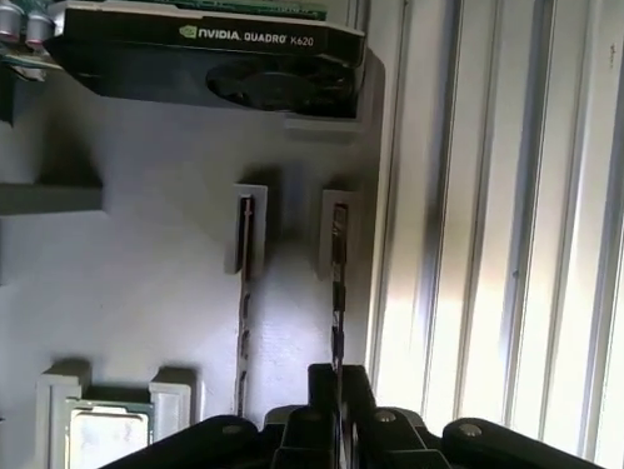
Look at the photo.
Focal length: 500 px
- what depth is the tray at column 153, row 297 at
[meters]
= 0.212
- what depth is the slatted table at column 528, row 171 at
[meters]
= 0.215
- what depth is the graphics card at column 126, row 65 at
[meters]
= 0.146
- what depth is the point at column 19, row 352 at
[meters]
= 0.213
- what depth is the point at column 579, row 116 at
[meters]
= 0.213
